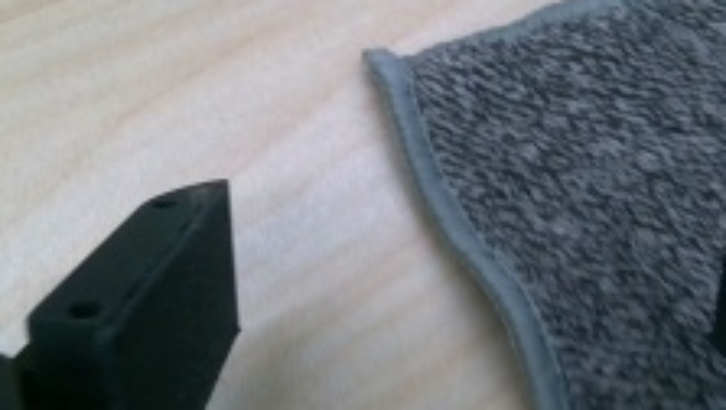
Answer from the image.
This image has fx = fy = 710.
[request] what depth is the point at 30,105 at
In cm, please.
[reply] 13.8 cm
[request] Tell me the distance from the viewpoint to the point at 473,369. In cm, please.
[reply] 11.4 cm
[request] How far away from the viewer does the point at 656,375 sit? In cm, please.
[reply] 11.1 cm
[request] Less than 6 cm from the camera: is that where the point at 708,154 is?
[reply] no
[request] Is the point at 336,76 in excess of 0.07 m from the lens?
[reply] yes
